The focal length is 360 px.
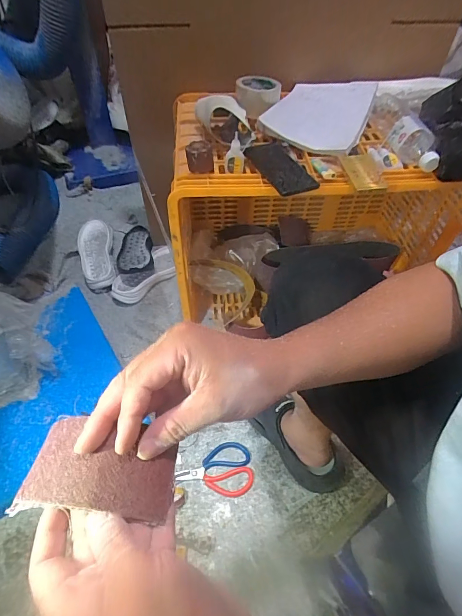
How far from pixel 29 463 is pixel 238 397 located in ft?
2.33

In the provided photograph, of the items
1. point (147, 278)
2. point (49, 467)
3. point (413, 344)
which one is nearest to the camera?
point (49, 467)

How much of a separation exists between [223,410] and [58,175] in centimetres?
144.7

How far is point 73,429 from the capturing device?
0.25 metres

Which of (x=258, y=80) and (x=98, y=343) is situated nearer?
(x=258, y=80)

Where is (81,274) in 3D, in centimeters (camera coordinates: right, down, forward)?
(-47.7, -10.5, 115.0)

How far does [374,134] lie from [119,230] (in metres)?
0.87

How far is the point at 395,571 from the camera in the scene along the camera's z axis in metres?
0.45

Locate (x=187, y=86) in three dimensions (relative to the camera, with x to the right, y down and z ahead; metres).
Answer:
(-0.142, -0.731, 1.194)

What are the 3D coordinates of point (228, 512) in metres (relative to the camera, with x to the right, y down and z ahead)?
(-0.006, 0.415, 0.732)

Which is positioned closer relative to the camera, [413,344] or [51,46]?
[413,344]

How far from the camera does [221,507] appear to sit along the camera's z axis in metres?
0.74

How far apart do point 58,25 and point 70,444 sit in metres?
1.35

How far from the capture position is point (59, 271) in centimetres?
114.6

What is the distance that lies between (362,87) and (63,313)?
92.0 centimetres

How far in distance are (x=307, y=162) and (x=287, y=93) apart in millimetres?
259

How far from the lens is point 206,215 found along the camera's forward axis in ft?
3.75

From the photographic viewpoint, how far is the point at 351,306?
13.36 inches

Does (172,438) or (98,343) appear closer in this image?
(172,438)

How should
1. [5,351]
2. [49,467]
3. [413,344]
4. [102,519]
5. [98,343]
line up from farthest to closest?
[98,343] > [5,351] > [413,344] > [49,467] > [102,519]

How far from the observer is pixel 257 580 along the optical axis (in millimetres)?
660

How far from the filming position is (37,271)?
1.10 m

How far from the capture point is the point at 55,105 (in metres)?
1.59
